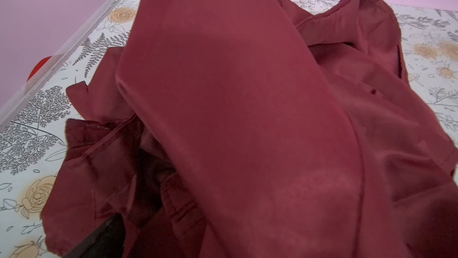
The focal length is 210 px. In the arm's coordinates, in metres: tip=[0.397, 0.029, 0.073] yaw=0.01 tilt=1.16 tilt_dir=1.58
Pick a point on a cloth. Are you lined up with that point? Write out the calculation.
Cloth: at (355, 202)
Where the gripper would land if lowered straight down: (227, 245)
Gap right in the picture ≈ 0.041 m
Gap up in the picture ≈ -0.001 m
Picture right, in the arm's axes = (cos(yaw), sin(yaw)) = (cos(0.01), sin(0.01)) = (1.000, 0.010)
Picture up, in the arm's axes = (-sin(yaw), cos(yaw)) = (-0.010, 1.000)
Move = gap right * picture right + gap up * picture up = 0.041 * (1.000, 0.010) + (-0.001) * (-0.010, 1.000) = (0.041, -0.001) m
New position = tip + move = (0.397, 0.029) + (0.041, -0.001) = (0.438, 0.028) m
Length of the move = sqrt(0.041^2 + (-0.001)^2) = 0.041 m
Lined up (within 0.02 m)? 0.041 >= 0.02, so no
